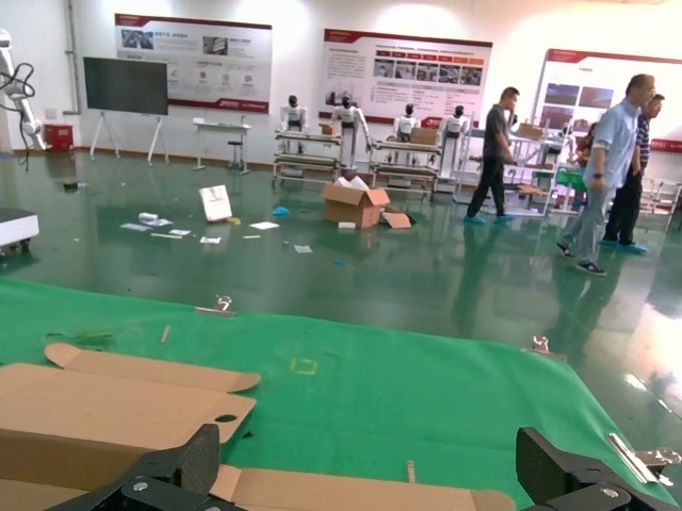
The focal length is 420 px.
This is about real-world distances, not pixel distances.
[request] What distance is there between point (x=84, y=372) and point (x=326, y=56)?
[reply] ~5.35m
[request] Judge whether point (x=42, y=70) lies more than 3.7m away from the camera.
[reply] yes
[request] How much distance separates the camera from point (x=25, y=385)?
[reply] It's roughly 0.48m from the lens.
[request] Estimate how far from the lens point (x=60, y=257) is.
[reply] Depth: 2.76m.
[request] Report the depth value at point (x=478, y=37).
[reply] 4.80m from the camera.
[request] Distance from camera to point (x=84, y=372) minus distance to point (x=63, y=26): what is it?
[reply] Something like -4.65m.
